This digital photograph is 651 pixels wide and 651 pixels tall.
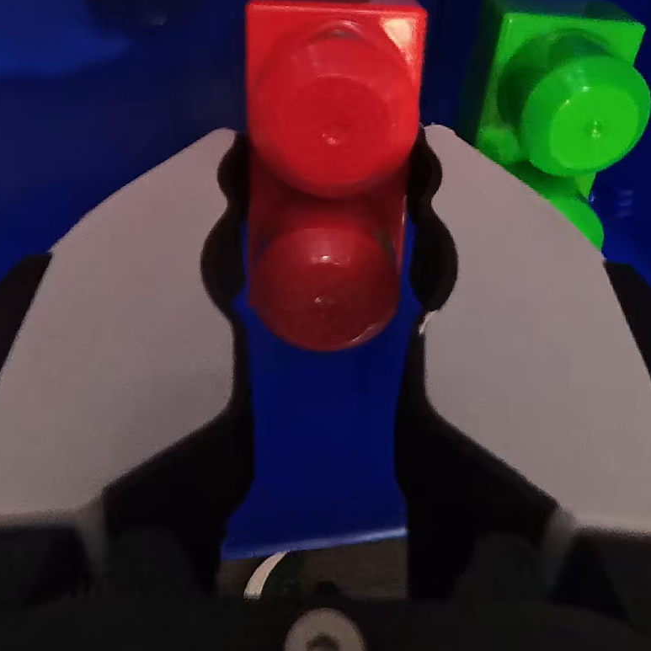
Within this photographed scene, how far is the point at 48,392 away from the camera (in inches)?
3.01

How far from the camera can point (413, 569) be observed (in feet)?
0.72

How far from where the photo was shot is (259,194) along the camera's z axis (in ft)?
0.40

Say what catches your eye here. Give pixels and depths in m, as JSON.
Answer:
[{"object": "red two-stud block", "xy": [332, 122], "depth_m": 0.100}]

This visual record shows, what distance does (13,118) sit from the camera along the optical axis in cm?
20.2

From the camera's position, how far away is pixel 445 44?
0.18 meters

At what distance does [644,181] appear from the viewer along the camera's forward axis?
0.626ft
